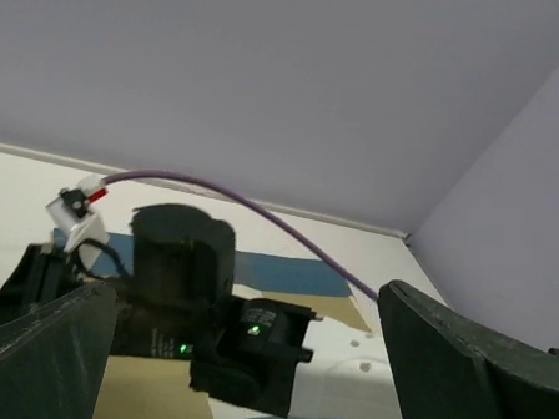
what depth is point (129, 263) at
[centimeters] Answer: About 61.6 centimeters.
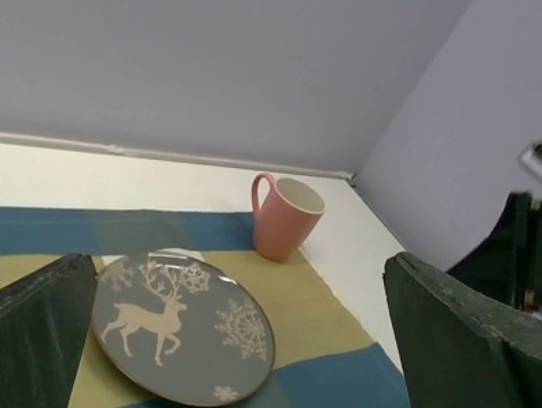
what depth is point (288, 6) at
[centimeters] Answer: About 82.2 centimeters.
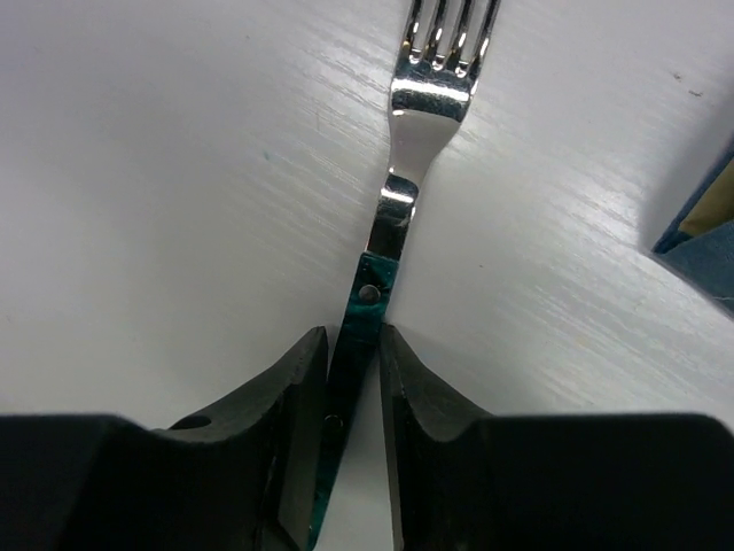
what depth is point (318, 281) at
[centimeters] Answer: About 14.6 centimeters.
